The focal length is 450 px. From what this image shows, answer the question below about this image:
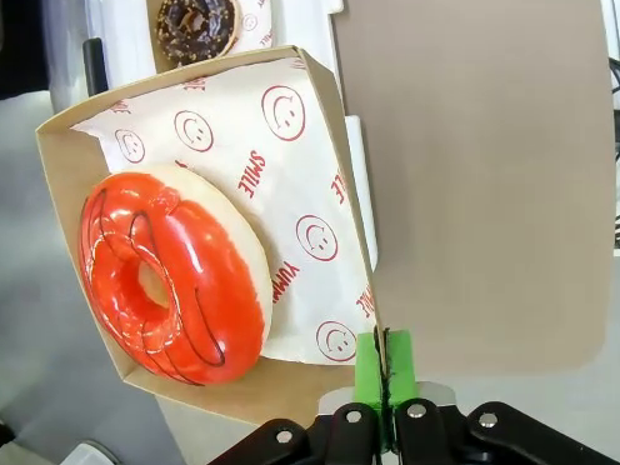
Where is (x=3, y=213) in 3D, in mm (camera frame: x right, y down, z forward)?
(-1349, -85, 1674)

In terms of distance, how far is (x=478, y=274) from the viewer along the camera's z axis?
43.7 centimetres

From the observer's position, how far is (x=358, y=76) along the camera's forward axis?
15.85 inches

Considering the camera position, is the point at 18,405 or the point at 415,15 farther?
the point at 18,405

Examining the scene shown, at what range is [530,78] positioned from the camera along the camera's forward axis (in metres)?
0.37

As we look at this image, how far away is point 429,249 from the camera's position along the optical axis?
43.9 cm

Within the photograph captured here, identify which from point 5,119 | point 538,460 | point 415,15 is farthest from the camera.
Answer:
point 5,119

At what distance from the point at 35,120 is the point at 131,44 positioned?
141.0 cm

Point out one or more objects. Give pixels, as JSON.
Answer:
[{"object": "red-glazed donut", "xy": [174, 276]}, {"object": "cardboard tray", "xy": [83, 155]}]

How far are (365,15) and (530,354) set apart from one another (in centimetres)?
39.3

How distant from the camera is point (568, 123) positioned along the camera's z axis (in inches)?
14.72

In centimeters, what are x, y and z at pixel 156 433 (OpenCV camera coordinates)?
(-71.8, 92.3, 188.2)

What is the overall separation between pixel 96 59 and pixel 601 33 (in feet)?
1.71

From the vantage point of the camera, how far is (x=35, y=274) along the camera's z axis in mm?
1731

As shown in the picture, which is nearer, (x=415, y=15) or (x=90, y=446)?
(x=415, y=15)

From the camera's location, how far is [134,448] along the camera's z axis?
1.95m

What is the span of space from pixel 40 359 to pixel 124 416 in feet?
1.66

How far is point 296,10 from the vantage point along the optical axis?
1.289 ft
